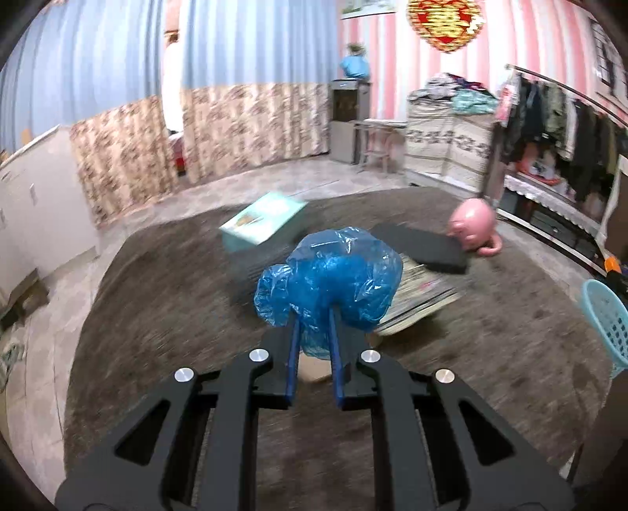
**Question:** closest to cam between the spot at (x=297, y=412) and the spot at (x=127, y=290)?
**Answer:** The spot at (x=297, y=412) is closer.

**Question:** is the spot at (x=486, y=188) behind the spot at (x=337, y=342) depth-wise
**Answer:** Yes

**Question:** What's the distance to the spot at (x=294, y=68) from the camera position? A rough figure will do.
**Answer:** That's 213 centimetres.

